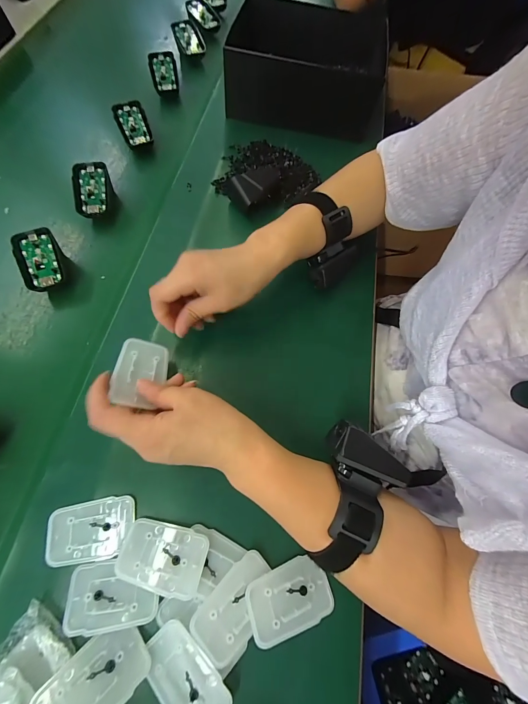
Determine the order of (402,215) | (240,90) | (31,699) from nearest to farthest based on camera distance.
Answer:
(31,699) < (402,215) < (240,90)

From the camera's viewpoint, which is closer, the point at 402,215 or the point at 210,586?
the point at 210,586

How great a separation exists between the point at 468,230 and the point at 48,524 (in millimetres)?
422

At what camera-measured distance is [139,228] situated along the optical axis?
1.371 feet

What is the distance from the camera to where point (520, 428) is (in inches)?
7.04

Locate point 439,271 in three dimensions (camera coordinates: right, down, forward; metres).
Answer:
(0.153, -0.072, 0.254)

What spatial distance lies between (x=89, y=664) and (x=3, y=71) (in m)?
0.829

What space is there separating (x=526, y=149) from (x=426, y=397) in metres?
0.176

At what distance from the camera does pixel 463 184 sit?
9.67 inches

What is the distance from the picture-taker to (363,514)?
0.210 m

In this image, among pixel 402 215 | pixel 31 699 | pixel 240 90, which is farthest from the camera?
pixel 240 90

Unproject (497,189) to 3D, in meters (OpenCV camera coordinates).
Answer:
(0.167, -0.117, 0.208)

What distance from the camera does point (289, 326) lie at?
1.111 feet

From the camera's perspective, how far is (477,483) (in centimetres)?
19.6

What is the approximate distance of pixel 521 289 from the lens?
0.181 m

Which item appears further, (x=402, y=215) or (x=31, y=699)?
(x=402, y=215)

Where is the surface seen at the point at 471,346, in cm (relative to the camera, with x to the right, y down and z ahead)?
(15.3, -0.5, 21.5)

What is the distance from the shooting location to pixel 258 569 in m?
0.240

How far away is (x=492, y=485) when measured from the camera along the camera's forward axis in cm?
18.4

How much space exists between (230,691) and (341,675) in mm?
102

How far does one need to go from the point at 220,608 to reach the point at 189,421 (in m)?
0.149

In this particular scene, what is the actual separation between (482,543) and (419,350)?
14.9 centimetres

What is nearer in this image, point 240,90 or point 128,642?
point 128,642
